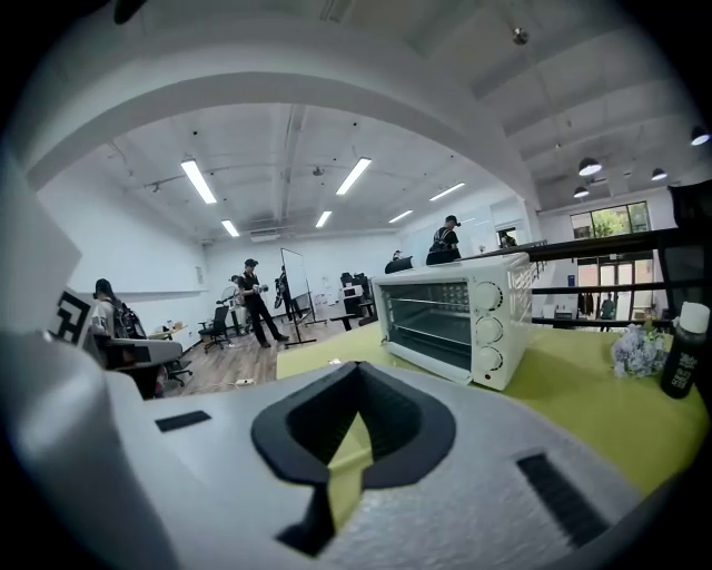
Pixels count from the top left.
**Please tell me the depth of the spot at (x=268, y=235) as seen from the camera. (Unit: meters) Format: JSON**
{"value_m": 4.87}

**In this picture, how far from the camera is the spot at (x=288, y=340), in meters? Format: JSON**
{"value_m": 3.03}

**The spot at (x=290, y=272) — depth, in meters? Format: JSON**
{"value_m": 2.83}

